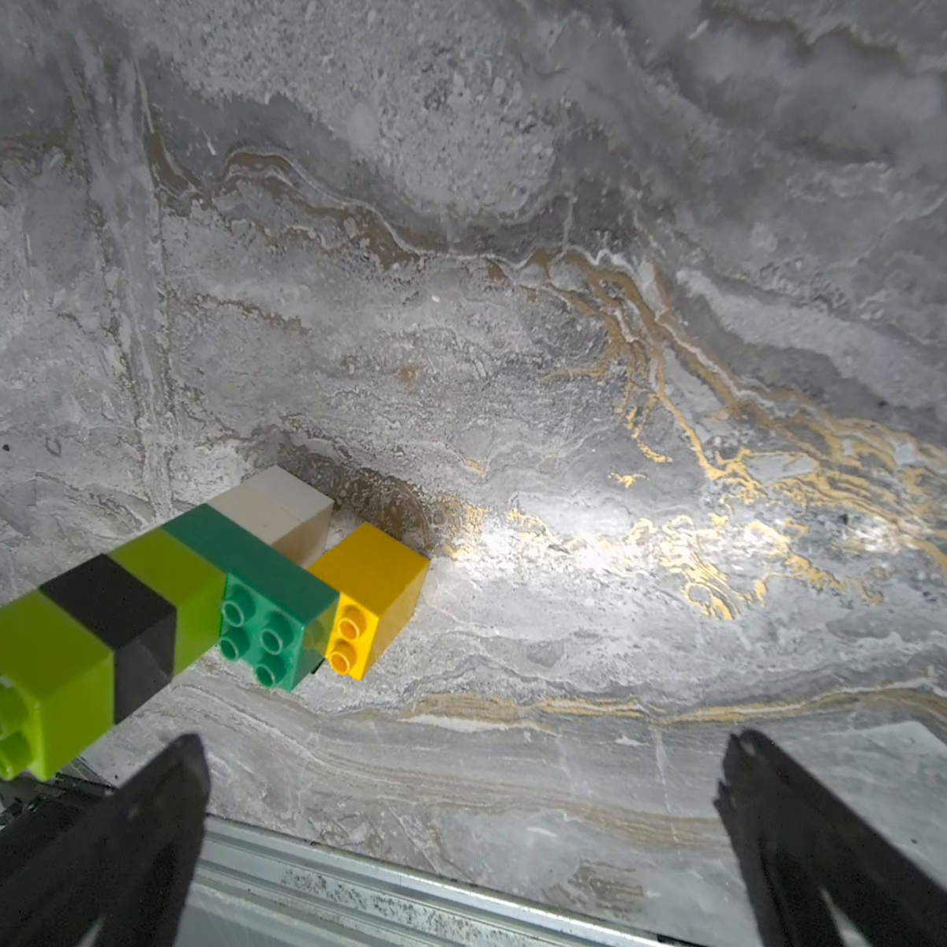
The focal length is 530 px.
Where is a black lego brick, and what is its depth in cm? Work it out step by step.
Position in the image: (116, 606)
Edge pixels: (87, 562), (159, 691)
Size in the image = sqrt((159 - 87)^2 + (691 - 562)^2) = 148 px
True size: about 4.2 cm
Depth = focal length * true size / size in the image = 530 * 4.2 / 148 = 15.0 cm
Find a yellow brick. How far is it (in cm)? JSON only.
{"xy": [374, 570], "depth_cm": 19.8}
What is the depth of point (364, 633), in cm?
18.4
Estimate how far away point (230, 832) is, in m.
0.346
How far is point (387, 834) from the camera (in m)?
0.281
